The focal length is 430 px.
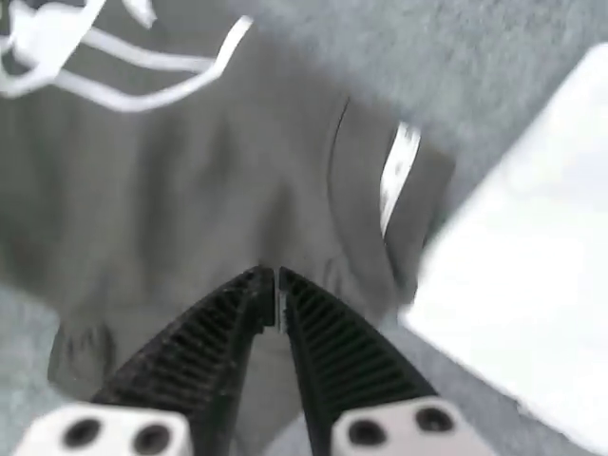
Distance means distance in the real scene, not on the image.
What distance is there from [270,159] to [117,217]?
70 millimetres

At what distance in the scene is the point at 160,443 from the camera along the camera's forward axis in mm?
74

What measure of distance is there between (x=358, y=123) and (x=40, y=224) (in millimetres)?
147

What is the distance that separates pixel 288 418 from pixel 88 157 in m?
0.161

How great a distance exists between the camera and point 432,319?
200 millimetres

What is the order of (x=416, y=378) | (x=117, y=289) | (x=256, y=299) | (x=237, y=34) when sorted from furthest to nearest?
(x=117, y=289) → (x=237, y=34) → (x=256, y=299) → (x=416, y=378)

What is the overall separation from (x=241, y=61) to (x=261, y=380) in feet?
0.498

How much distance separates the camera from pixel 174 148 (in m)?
0.181

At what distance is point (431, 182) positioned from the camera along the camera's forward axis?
196mm

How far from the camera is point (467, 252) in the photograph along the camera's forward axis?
0.195m

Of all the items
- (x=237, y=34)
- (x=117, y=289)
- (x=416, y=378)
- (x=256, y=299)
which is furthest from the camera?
(x=117, y=289)

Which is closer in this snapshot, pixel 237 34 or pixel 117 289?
pixel 237 34

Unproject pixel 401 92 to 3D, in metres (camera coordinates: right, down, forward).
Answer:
(0.044, -0.056, 0.185)

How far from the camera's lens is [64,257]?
19.4 cm

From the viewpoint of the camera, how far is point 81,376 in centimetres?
21.4

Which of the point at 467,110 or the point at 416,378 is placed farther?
the point at 467,110

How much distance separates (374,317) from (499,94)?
0.112 meters

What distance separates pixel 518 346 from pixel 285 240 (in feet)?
0.400

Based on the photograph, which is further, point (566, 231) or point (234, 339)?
point (566, 231)

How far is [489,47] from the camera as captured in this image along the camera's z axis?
0.591ft

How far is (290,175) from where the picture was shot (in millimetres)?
185

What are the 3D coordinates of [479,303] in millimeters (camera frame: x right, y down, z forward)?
(83, 37, 199)

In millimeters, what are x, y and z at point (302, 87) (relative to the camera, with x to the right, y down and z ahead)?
(2, -57, 183)
